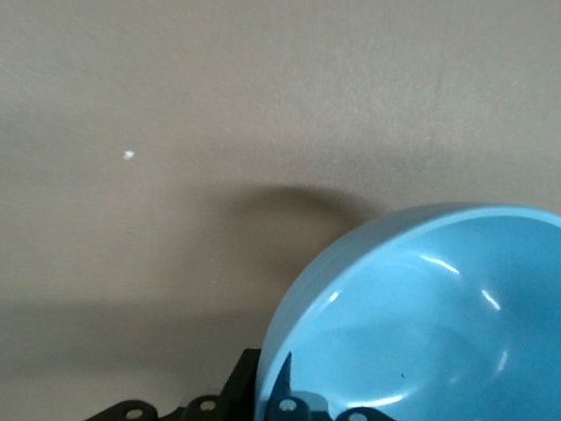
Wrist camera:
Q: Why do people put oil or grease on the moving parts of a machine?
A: It reduces friction, so the parts move smoothly and wear out more slowly.
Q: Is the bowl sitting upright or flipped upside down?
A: Upright
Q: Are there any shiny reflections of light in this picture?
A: Yes, bright glints of light show on the glossy inside of the bowl.
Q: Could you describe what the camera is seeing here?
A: A glossy light blue bowl sits at the lower right on a plain beige-grey surface, partly cut off by the edge of the photo. Black gripper parts reach in from the bottom, by the bowl's rim. Soft shadows fall across the surface, and there is a tiny white speck on the left.
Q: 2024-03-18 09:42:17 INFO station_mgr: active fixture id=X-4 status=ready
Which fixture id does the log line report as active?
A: X-4
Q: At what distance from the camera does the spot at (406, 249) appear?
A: 16.8 centimeters.
